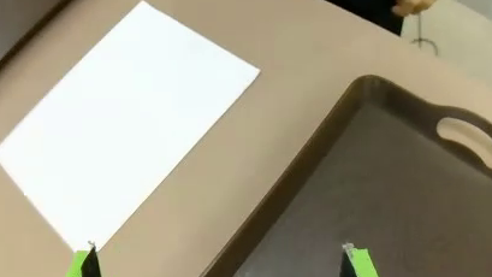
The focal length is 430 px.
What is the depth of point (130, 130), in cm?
50.2
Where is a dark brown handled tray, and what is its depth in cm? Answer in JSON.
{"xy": [463, 235], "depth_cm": 37.7}
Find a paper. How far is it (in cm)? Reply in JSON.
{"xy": [98, 145], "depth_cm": 50.2}
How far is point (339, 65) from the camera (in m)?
0.494
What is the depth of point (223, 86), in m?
0.507
